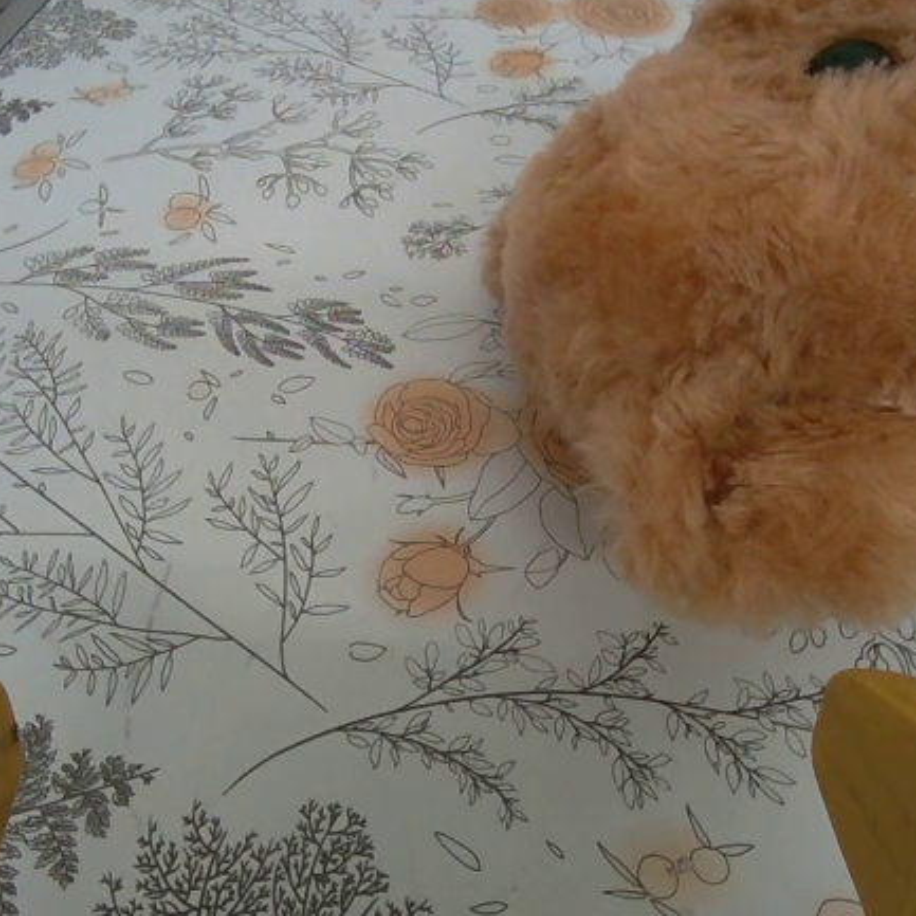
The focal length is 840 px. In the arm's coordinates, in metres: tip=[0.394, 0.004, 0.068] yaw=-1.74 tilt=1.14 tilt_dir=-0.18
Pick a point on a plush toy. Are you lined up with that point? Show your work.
Plush toy: at (798, 259)
Spot straight below the gripper: (415, 848)
Offset right in the image ≈ 0.056 m
Offset up in the image ≈ 0.059 m
Image right, in the arm's axes = (cos(yaw), sin(yaw)) = (cos(-1.74), sin(-1.74)) = (-0.168, -0.986)
Image up, in the arm's axes = (-sin(yaw), cos(yaw)) = (0.986, -0.168)
Move = offset right × image right + offset up × image up = 0.056 × (-0.168, -0.986) + 0.059 × (0.986, -0.168) = (0.049, -0.065) m
Target = tip + move = (0.394, 0.004) + (0.049, -0.065) = (0.443, -0.061) m
Length of the move = √(0.049² + (-0.065)²) = 0.081 m
Lined up (within 0.02 m)? 0.081 ≥ 0.02, so no
